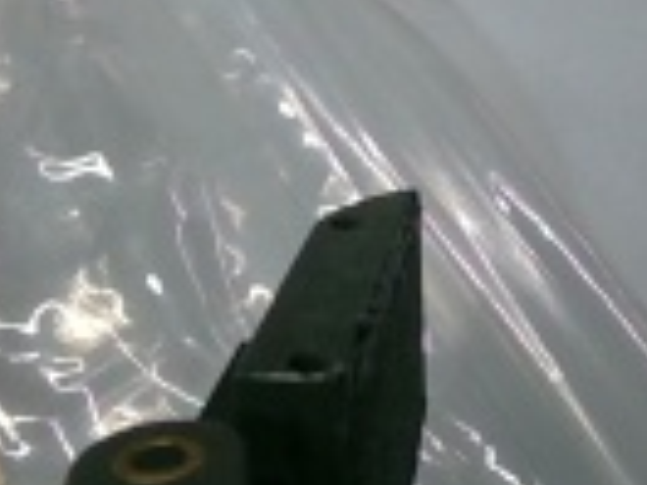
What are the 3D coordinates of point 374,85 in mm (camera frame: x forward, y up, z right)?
(150, 22, 8)

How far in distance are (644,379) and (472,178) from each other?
35 millimetres

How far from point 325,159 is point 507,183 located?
24mm

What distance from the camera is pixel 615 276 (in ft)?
0.427

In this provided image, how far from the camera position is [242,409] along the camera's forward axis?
72 millimetres

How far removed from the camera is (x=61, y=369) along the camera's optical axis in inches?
5.38

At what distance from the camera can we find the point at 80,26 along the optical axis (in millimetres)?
166

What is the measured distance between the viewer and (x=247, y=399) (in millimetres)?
71

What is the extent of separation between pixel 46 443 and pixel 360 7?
7.3cm

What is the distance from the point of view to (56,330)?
0.140 metres

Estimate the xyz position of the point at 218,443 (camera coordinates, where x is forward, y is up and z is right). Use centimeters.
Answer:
(7.0, -1.3, -0.6)

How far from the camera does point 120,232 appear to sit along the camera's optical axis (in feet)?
0.476

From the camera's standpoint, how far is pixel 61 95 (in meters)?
0.160

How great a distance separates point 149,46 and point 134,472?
0.102 m

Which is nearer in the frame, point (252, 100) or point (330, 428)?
point (330, 428)

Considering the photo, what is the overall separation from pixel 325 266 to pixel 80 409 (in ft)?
0.191

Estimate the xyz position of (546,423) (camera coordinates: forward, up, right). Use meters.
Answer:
(0.120, -0.021, 0.025)

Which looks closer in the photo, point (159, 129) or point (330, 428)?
point (330, 428)

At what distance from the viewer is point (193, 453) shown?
0.070m

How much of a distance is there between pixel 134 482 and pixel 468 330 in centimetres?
6.6
